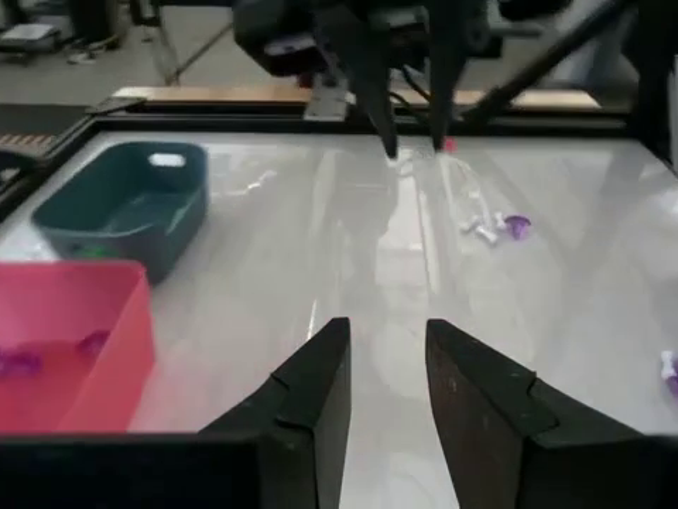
### In which lateral direction, left or right, does the pink bin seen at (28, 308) sit relative to the gripper?
left

### How far forward is the pink bin, measured from the fingertips along where the gripper points?
18 cm

